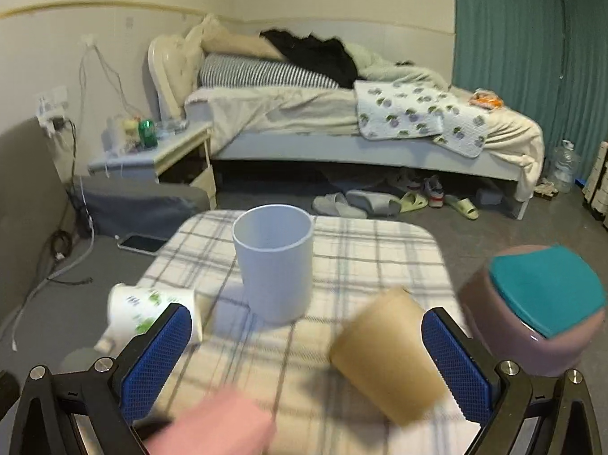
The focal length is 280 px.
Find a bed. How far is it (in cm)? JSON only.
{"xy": [353, 123], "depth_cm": 121.6}
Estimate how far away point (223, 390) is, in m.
0.164
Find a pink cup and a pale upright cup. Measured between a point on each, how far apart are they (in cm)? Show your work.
Pink cup: pixel (210, 445), depth ≈ 12.1 cm
Pale upright cup: pixel (273, 262), depth ≈ 21.4 cm
Gap in the image plane ≈ 11.1 cm
Depth gap = 21.4 − 12.1 = 9.3 cm
Distance = √(gap in the image plane² + depth gap²) = √(11.1² + 9.3²) = 14.5 cm
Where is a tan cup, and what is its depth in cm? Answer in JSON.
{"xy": [389, 356], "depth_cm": 16.2}
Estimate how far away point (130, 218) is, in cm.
68.3
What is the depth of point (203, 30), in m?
1.419
